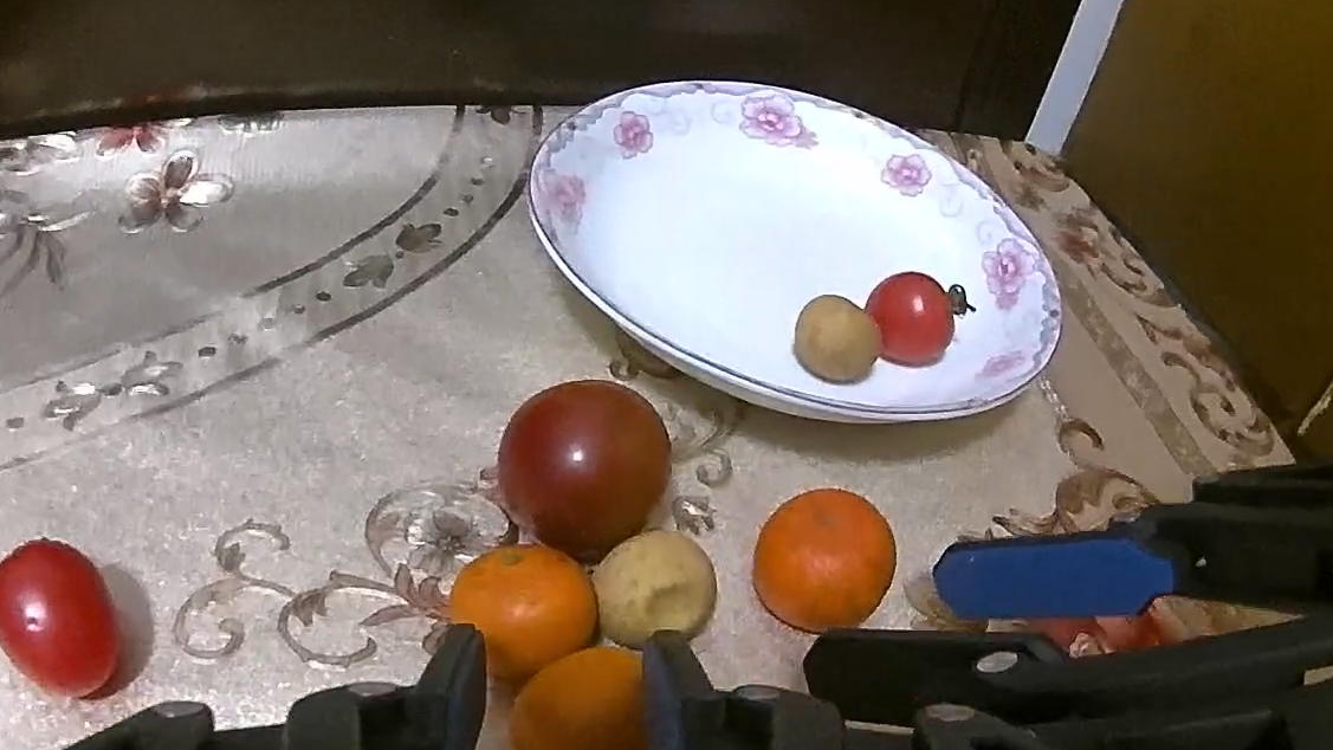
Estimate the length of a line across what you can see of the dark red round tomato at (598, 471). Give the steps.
Physical size ≈ 4.0 cm
Edge pixels: (504, 430), (662, 500)
Apparent size = √((662 - 504)² + (500 - 430)²) = 173 px
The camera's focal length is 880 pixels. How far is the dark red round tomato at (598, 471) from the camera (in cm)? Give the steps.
Distance from the camera = focal length × physical size / apparent size = 880 × 4.0 / 173 = 20.3 cm
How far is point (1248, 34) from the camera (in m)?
0.579
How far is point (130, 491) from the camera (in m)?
0.210
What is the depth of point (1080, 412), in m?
0.275
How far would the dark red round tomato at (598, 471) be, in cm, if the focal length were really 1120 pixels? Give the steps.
Distance from the camera = focal length × physical size / apparent size = 1120 × 4.0 / 173 = 25.9 cm
